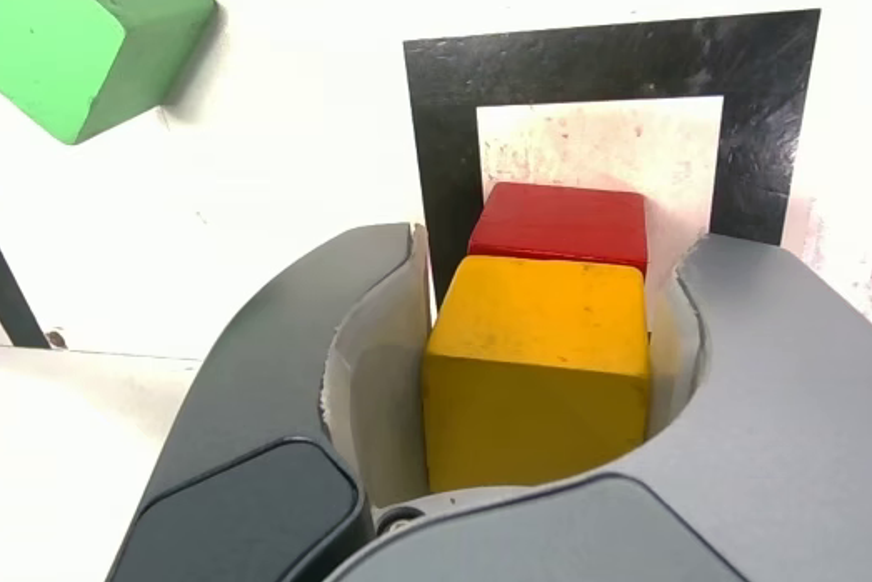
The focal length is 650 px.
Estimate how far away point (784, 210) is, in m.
0.17
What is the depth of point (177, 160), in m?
0.21
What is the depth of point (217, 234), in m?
0.22
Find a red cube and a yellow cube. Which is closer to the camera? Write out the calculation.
Red cube: at (562, 225), depth ≈ 15.6 cm
Yellow cube: at (537, 372), depth ≈ 11.4 cm
Depths: 11.4 < 15.6
Answer: yellow cube
